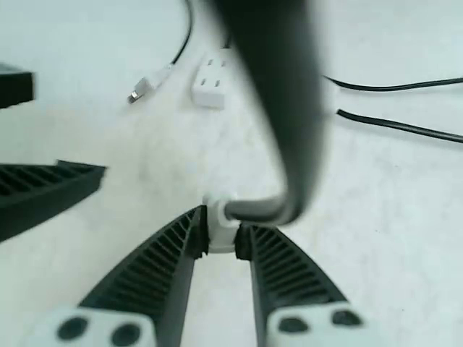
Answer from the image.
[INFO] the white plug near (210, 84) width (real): 0.026 m
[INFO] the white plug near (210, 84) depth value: 0.266 m
